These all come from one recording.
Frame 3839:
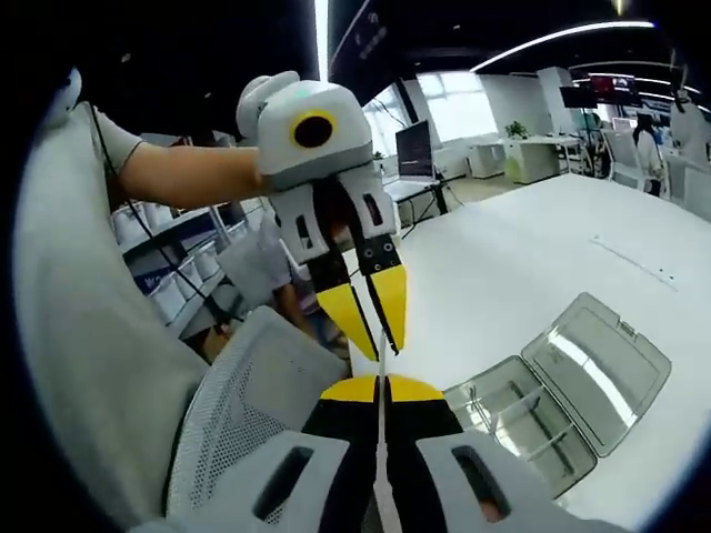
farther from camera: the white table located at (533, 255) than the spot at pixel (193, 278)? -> no
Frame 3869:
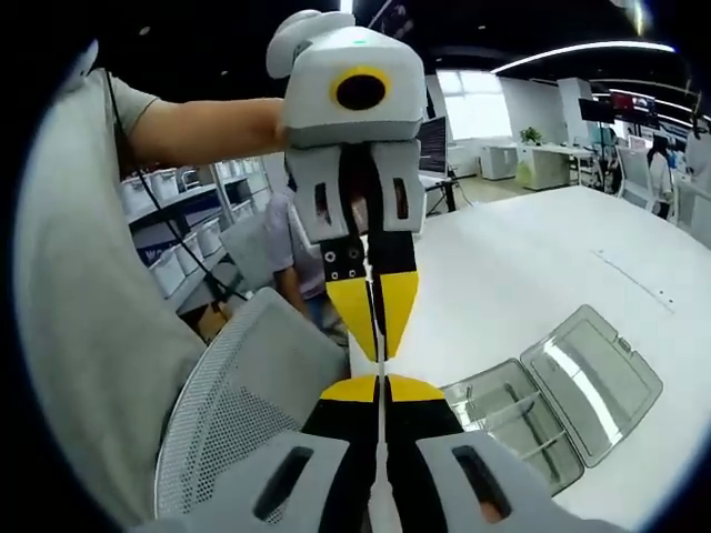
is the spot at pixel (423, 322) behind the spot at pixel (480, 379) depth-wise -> yes
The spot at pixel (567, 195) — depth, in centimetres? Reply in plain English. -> I'd estimate 71.2 cm.
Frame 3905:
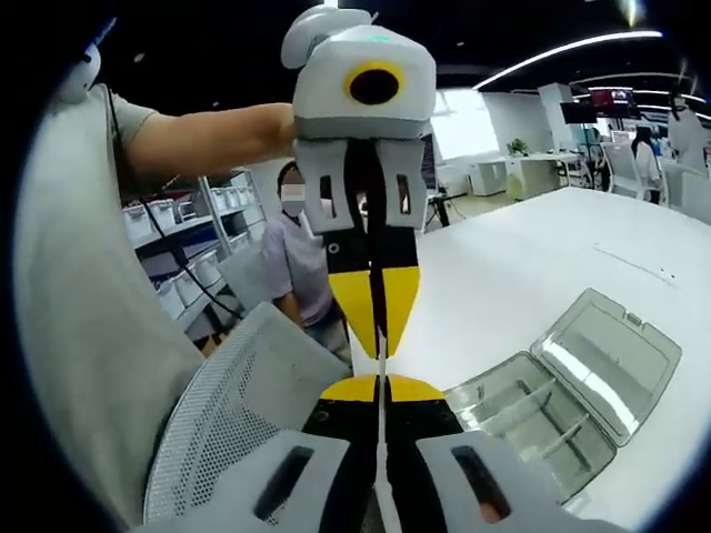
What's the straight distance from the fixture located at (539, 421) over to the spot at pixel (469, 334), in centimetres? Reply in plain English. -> Close to 17.7 cm.
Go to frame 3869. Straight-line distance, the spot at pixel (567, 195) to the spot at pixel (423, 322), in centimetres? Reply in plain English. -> Estimated: 91.7 cm.
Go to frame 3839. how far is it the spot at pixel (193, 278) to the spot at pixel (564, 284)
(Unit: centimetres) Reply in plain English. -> roughly 212.8 cm
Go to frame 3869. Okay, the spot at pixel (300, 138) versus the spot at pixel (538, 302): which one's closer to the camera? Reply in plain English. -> The spot at pixel (300, 138) is nearer the lens.
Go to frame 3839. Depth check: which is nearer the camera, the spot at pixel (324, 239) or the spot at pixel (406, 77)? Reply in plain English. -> Looks like the spot at pixel (324, 239).
